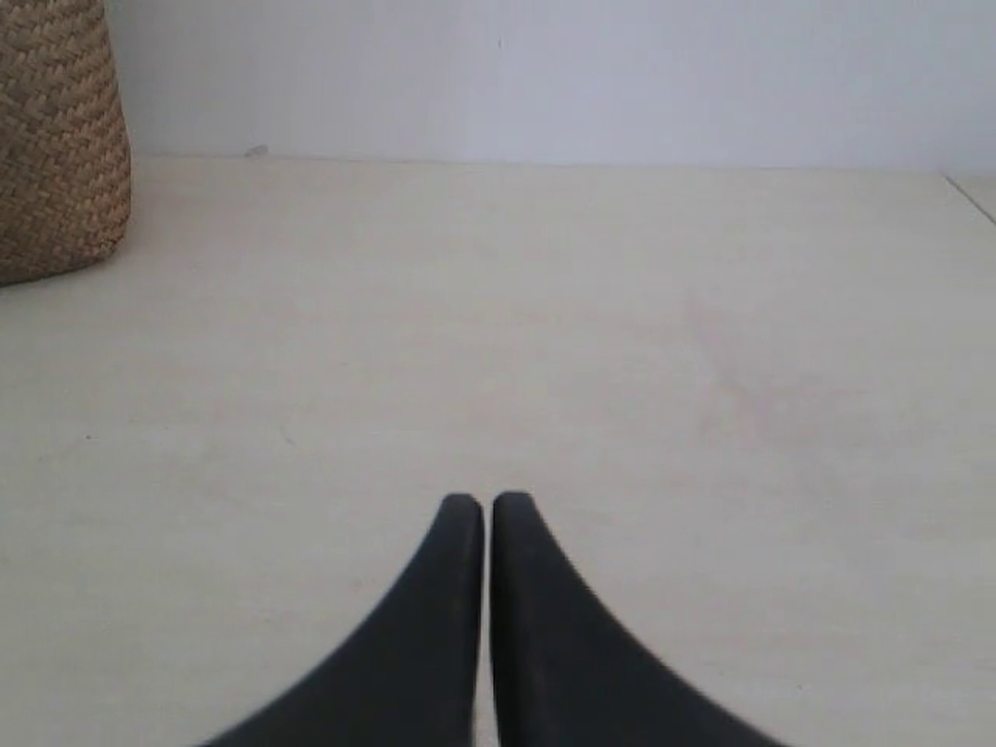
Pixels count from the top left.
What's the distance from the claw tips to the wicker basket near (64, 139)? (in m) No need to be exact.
Approximately 0.43 metres.
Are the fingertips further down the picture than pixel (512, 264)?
Yes.
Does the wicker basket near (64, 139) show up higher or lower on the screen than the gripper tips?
Higher.
